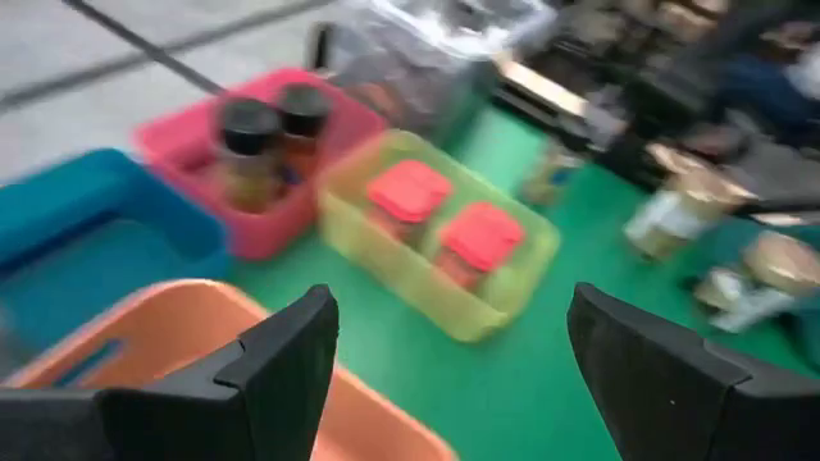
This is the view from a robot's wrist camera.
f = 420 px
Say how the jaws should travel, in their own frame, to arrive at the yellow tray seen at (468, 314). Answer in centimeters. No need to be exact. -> The gripper should go 3 cm right, 11 cm down and 18 cm forward.
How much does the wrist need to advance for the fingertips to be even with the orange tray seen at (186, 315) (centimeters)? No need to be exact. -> I'd say 12 cm.
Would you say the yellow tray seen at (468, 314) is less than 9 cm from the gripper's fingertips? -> nope
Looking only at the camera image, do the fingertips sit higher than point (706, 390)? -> Yep.
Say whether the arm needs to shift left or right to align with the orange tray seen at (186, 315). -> Left, judging by the image.
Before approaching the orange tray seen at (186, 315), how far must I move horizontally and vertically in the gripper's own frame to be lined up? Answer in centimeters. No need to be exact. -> The sideways and vertical offset from the gripper's axis to the orange tray seen at (186, 315) is 15 cm left and 7 cm down.
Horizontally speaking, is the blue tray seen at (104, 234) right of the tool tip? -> nope
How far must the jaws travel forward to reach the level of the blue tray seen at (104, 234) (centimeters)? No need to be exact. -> It's 20 cm.
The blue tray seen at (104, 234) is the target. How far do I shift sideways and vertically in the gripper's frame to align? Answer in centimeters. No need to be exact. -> To line the gripper up with the blue tray seen at (104, 234) in its own frame, it should move 25 cm left and 5 cm down.
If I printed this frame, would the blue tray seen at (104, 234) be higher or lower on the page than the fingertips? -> The blue tray seen at (104, 234) is higher in the frame.
